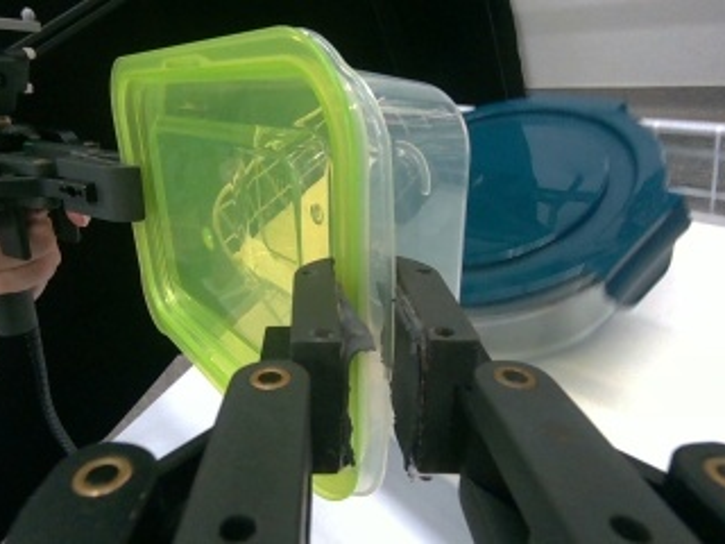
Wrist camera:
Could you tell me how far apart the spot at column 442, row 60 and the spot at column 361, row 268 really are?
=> distance from the spot at column 442, row 60 to the spot at column 361, row 268 is roughly 151.0 cm
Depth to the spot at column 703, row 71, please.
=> Along the camera's viewing axis, the spot at column 703, row 71 is 120.3 cm out.
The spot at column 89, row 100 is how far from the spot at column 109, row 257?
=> The real-world distance between the spot at column 109, row 257 and the spot at column 89, row 100 is approximately 36.0 cm.
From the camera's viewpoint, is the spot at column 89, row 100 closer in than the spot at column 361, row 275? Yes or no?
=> no
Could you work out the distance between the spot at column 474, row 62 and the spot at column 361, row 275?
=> In the real scene, the spot at column 474, row 62 and the spot at column 361, row 275 are separated by 150.1 cm, point to point.
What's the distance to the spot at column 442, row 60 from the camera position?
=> The estimated depth of the spot at column 442, row 60 from the camera is 145.5 cm.
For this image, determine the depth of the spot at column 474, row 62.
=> As far as I can tell, the spot at column 474, row 62 is 143.5 cm from the camera.
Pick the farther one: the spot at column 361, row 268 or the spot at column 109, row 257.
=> Between the spot at column 109, row 257 and the spot at column 361, row 268, the one that lies farther from the camera is the spot at column 109, row 257.
